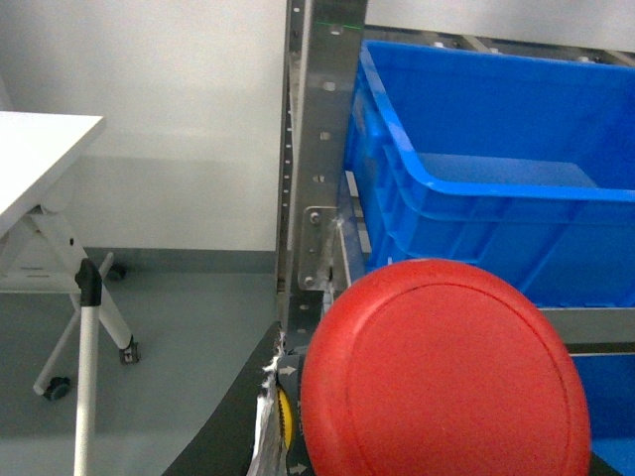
Q: Now determine: pixel (432, 267) or pixel (448, 191), which is farther from the camera?
A: pixel (448, 191)
Q: Now determine: pixel (592, 175) or pixel (409, 293), which is farther from the camera?
A: pixel (592, 175)
Q: Now determine: pixel (343, 144) or pixel (504, 43), which is farther from the camera?
A: pixel (504, 43)
Q: Estimate the distance that separates pixel (504, 43) and pixel (592, 175). Use millimeters.
A: 695 millimeters
